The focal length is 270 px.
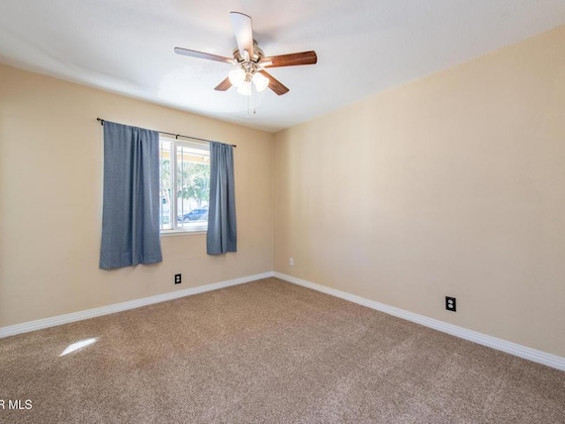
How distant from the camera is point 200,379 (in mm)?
1845

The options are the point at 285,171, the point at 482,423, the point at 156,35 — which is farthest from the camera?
the point at 285,171

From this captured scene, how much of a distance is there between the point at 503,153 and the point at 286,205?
9.15ft

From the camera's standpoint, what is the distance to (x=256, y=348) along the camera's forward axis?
227 cm

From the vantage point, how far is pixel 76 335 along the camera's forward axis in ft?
8.05

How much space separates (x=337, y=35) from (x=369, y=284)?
260 centimetres

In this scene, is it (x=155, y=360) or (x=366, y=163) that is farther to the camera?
(x=366, y=163)

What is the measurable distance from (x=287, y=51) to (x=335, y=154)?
5.31 ft

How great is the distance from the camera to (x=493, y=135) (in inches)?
90.1

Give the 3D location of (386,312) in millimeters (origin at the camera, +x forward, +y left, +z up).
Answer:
(3017, -1171, -1135)

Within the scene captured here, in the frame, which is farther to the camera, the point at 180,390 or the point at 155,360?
the point at 155,360

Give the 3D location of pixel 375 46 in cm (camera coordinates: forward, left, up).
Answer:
(217, -76, 135)

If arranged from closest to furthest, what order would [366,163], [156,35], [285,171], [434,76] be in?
[156,35], [434,76], [366,163], [285,171]

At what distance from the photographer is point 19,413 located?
1.52 meters

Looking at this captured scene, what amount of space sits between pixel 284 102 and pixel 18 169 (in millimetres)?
2809

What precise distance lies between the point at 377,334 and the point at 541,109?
7.45 feet

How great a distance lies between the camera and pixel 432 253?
2.67m

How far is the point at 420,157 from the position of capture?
9.02 ft

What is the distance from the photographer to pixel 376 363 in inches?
80.9

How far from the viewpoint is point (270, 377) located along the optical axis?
73.7 inches

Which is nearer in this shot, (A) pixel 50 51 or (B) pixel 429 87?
(A) pixel 50 51

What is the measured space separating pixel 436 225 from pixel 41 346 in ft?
12.3

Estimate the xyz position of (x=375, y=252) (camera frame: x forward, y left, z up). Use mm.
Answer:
(3154, -1097, -474)
